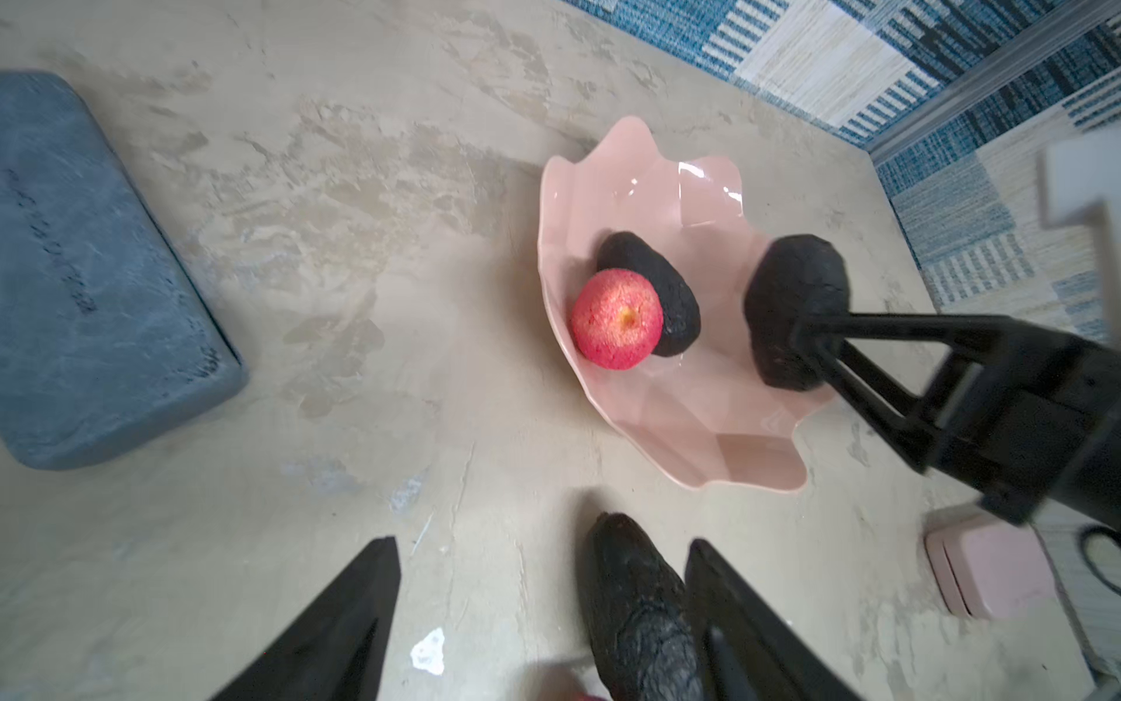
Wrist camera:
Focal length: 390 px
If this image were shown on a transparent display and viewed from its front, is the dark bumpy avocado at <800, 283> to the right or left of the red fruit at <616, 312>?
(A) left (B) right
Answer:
(B)
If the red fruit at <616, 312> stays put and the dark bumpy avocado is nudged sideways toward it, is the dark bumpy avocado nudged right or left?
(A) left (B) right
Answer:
(A)
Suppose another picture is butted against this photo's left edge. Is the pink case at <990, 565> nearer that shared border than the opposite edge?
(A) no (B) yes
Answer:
(A)
